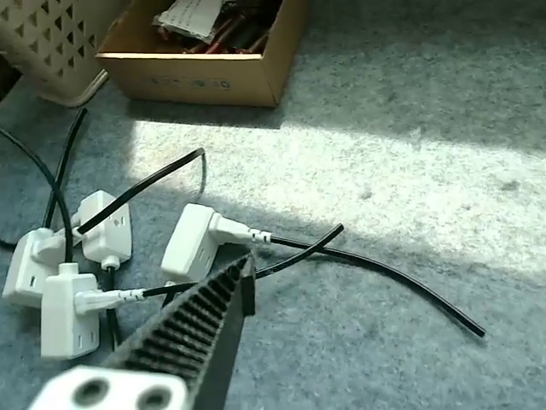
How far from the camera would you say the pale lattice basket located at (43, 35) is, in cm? 31.8
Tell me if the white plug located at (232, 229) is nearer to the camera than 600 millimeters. yes
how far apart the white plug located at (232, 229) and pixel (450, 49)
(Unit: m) 0.224
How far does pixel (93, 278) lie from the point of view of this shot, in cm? 24.5
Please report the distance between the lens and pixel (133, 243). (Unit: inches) 10.9
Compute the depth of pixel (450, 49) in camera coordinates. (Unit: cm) 30.4
